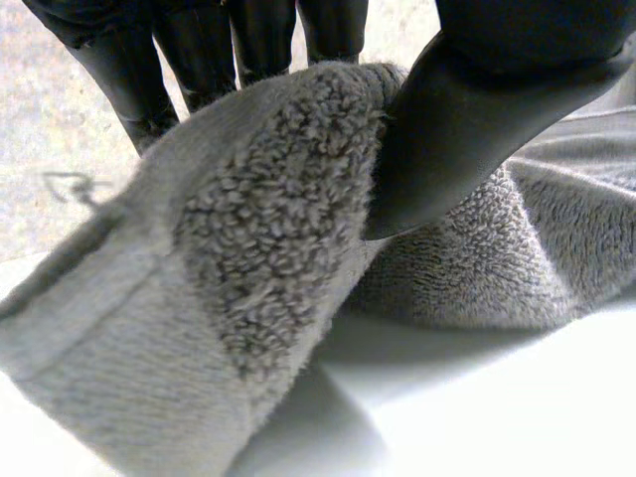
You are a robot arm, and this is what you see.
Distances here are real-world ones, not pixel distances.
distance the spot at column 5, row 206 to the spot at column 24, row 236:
0.044 m
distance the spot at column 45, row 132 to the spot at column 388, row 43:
0.595 m
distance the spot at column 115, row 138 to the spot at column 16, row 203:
0.153 m
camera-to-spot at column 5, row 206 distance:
0.509 m
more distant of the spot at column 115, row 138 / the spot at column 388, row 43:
The spot at column 388, row 43
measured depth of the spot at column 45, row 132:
0.512 m
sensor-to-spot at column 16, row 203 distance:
0.513 m
